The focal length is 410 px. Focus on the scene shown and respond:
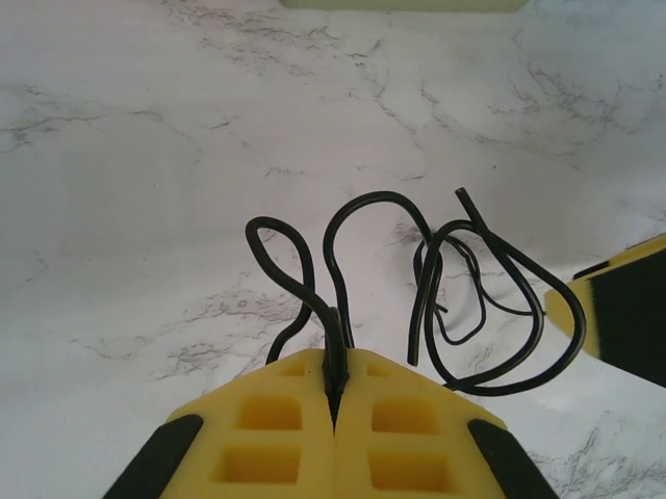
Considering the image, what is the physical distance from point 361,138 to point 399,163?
0.030 metres

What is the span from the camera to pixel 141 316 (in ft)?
0.705

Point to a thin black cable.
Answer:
[377,195]

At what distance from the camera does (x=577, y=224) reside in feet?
1.006

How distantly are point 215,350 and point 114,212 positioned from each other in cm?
9.3

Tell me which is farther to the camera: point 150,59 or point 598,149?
point 598,149

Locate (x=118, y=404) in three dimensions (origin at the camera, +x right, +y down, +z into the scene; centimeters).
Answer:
(-10.9, 8.0, 20.6)

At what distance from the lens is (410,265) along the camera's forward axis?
10.35 inches

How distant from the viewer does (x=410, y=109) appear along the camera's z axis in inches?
11.06

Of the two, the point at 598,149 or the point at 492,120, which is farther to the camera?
the point at 598,149

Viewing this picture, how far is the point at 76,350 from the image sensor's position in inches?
8.04

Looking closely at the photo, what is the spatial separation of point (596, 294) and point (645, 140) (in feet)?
0.840

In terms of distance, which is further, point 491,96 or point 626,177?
point 626,177

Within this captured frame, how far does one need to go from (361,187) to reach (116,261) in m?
0.150

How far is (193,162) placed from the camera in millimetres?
235

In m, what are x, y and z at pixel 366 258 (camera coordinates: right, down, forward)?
(0.022, 0.006, 0.255)

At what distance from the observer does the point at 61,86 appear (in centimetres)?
22.1

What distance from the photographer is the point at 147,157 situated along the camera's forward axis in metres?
0.228
